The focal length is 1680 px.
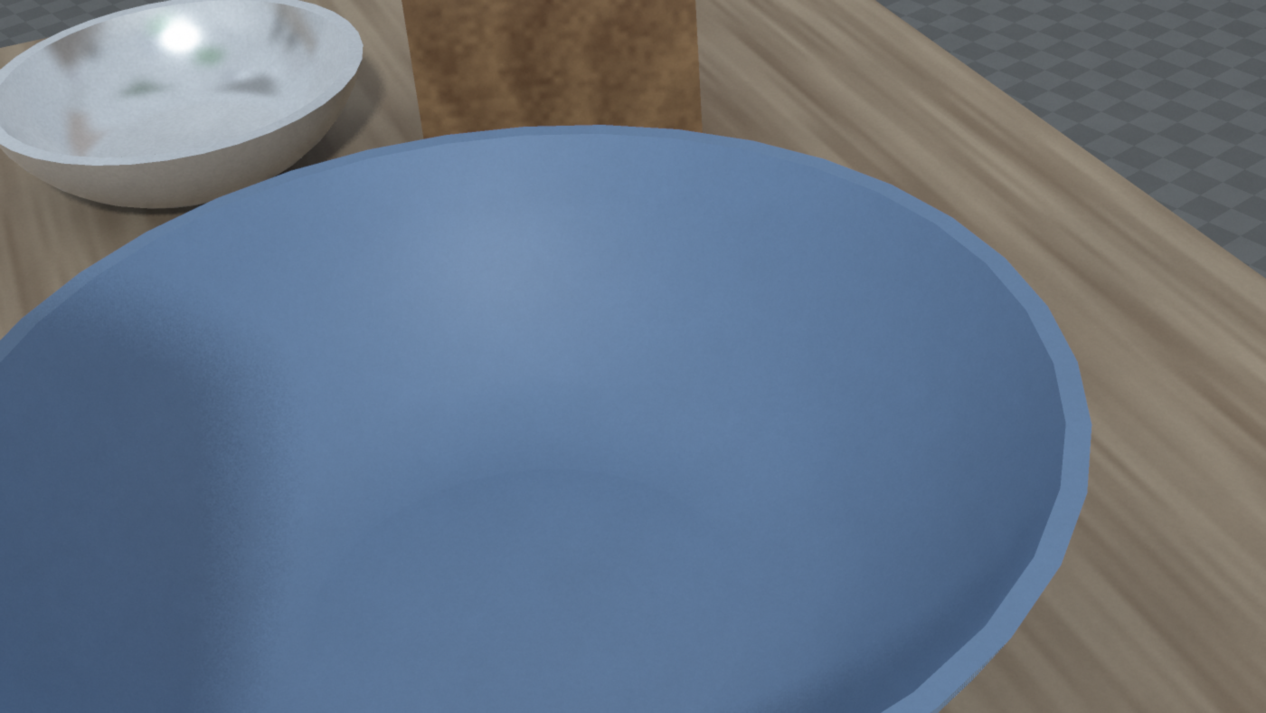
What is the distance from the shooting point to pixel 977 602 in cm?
19.6

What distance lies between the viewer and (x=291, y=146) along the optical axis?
33.0 cm

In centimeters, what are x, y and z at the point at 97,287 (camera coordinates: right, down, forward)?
(-7.8, -1.0, 24.5)

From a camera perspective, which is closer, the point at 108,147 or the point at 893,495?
the point at 893,495

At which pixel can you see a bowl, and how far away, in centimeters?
[177,99], 37.4 centimeters

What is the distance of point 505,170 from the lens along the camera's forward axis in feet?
0.892

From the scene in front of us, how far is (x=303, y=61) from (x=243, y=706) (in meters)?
0.185

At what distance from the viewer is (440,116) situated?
0.324 meters

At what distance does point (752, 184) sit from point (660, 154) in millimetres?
16

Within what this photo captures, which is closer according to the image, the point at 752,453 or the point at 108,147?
the point at 752,453

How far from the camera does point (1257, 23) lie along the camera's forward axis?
5.923ft

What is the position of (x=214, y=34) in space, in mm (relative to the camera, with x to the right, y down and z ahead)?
(-94, -72, 378)

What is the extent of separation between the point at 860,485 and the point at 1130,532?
0.041 meters

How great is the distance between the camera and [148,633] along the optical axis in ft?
0.735

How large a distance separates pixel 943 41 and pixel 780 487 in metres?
1.647

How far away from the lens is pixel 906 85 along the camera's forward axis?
1.201 feet

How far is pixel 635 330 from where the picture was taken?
0.269 meters

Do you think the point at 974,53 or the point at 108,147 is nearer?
the point at 108,147
